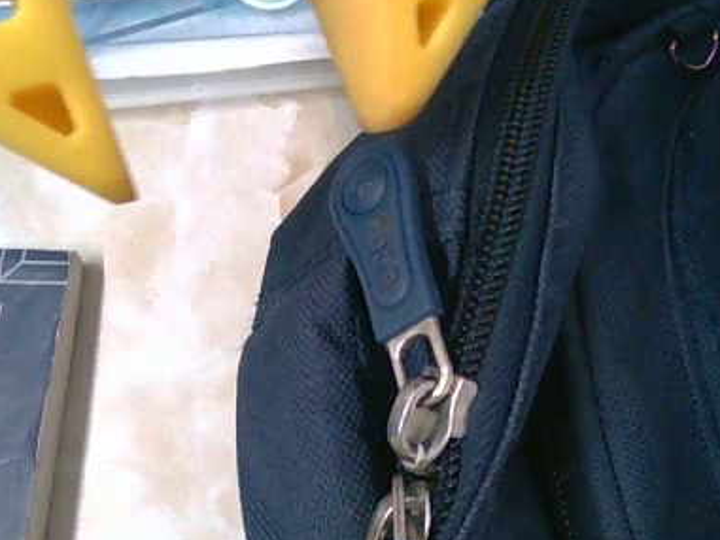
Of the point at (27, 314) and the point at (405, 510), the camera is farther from the point at (27, 314).
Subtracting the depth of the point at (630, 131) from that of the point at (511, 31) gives -4 cm.
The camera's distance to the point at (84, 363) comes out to 19 cm.
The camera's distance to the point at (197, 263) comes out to 20 cm.
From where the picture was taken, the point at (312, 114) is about 22 cm away.
